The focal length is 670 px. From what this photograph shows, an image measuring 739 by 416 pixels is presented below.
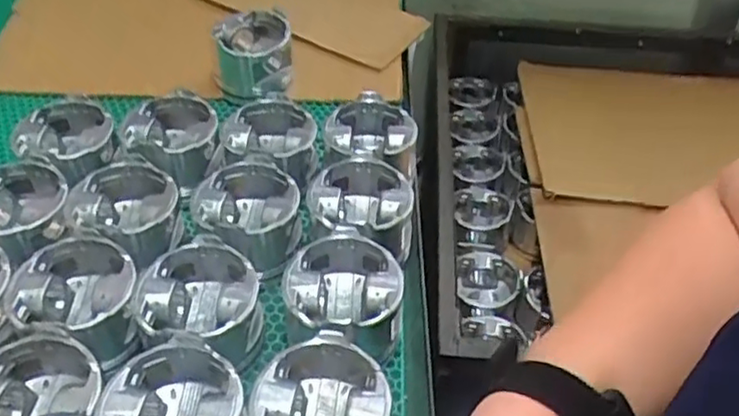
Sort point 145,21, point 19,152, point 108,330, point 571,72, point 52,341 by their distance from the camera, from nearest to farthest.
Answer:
point 52,341 < point 108,330 < point 19,152 < point 145,21 < point 571,72

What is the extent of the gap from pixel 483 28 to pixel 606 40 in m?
0.494

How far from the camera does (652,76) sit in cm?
224.7

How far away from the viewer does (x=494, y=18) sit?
2439mm

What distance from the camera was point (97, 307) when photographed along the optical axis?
560 millimetres

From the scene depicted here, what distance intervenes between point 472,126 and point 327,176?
103.1cm

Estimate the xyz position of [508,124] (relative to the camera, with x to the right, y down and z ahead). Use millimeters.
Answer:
(358, -215, 1718)

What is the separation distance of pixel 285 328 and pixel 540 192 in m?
0.756

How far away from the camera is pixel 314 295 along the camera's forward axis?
0.575m

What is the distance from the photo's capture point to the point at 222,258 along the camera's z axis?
1.988ft

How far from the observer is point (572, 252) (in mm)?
1217

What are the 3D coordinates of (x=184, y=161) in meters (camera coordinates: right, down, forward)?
(-0.206, -0.051, 0.741)

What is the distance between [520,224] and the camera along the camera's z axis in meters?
1.250

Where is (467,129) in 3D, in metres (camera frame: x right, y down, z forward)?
(0.242, -0.193, 1.642)

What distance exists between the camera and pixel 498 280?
3.733 feet

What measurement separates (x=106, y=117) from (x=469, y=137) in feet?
3.261

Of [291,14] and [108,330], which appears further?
[291,14]

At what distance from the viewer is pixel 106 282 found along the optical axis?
22.42 inches

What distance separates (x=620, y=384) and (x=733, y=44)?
163.3 centimetres

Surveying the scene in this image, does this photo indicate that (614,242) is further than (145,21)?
No

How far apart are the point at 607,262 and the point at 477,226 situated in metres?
0.241

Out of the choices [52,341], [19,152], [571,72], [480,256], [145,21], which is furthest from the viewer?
[571,72]
